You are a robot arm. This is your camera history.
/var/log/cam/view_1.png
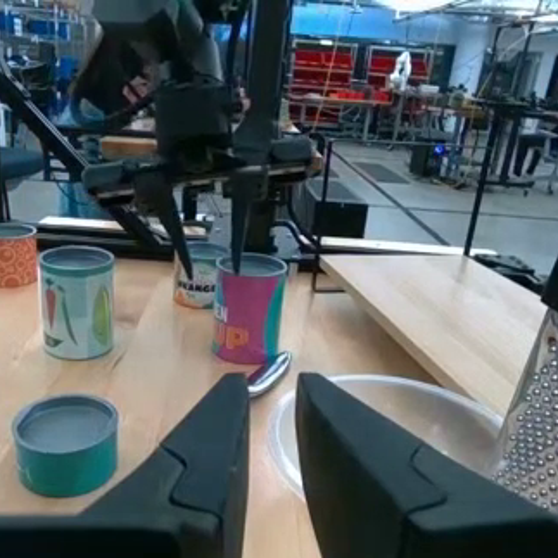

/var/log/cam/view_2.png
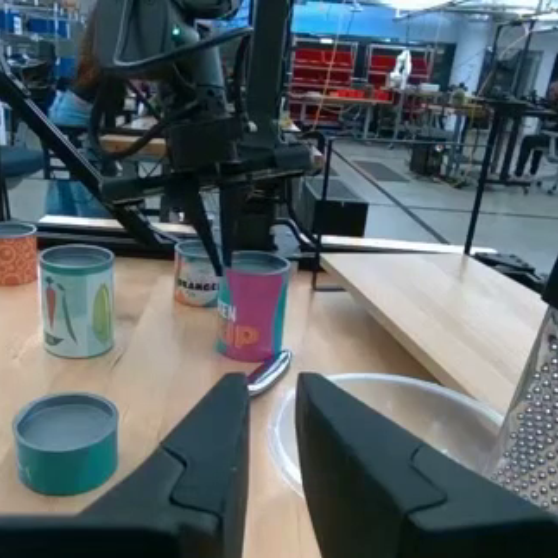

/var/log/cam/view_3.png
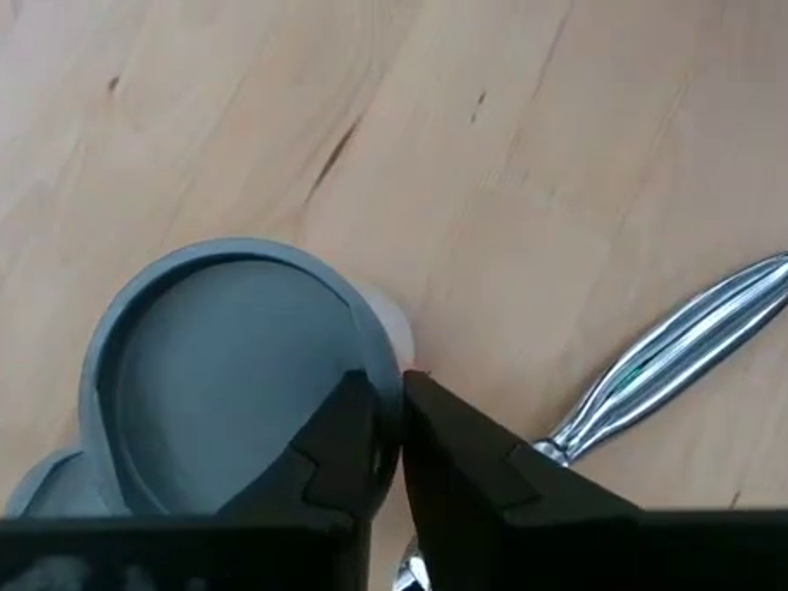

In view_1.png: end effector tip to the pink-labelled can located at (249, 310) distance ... 37 centimeters.
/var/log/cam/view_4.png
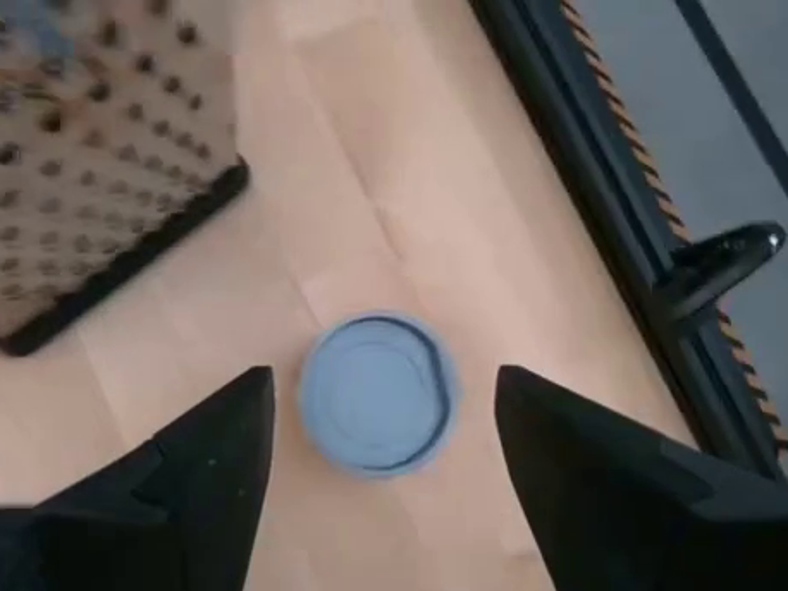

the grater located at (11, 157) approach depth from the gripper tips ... 4 centimeters.
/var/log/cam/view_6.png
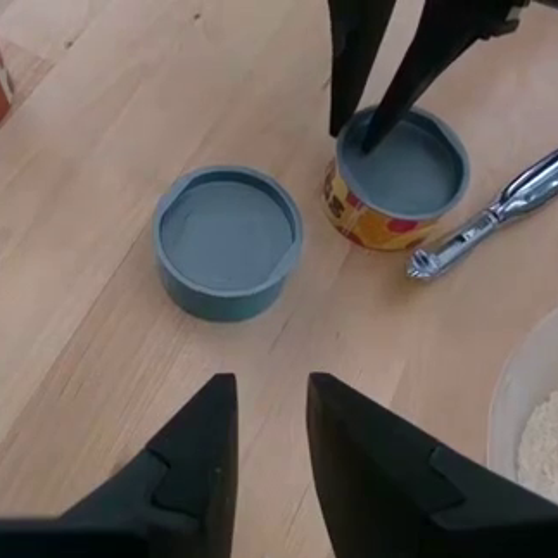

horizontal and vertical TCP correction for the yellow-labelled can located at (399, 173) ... Right 7 centimeters; up 2 centimeters.
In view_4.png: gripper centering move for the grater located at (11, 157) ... Left 9 centimeters; up 4 centimeters.
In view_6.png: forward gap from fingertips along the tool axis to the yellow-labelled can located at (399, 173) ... 17 centimeters.
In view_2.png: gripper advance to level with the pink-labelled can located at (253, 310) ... 36 centimeters.
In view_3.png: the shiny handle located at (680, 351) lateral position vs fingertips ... Right 10 centimeters.
